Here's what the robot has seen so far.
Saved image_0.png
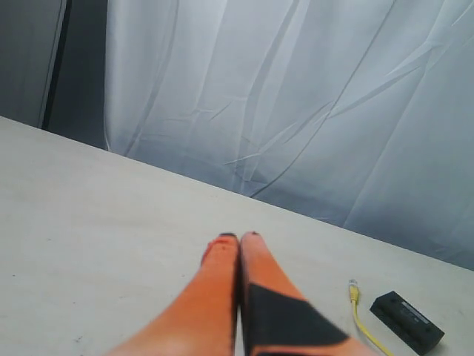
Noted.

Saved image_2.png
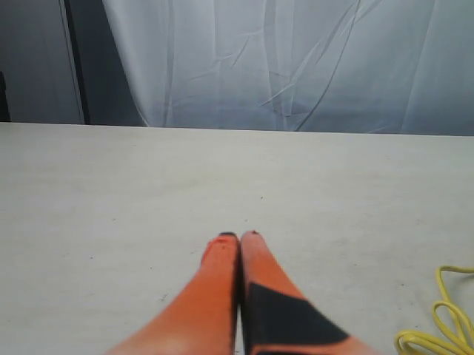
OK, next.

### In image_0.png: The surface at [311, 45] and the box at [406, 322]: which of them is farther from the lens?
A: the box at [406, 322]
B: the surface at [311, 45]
B

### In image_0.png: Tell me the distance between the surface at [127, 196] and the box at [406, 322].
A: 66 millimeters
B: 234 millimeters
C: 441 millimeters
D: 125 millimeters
C

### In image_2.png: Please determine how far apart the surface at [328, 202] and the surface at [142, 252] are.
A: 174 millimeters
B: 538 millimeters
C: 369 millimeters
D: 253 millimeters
D

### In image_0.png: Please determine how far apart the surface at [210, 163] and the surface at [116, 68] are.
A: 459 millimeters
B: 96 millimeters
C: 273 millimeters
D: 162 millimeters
C

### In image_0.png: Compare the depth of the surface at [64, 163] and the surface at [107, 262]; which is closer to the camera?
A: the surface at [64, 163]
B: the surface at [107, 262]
B

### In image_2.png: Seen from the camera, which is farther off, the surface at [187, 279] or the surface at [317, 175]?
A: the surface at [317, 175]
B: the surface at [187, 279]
A

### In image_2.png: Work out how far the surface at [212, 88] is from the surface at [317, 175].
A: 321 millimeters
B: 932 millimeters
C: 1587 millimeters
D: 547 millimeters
A

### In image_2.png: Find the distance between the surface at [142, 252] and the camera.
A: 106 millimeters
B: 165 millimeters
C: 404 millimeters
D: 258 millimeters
C

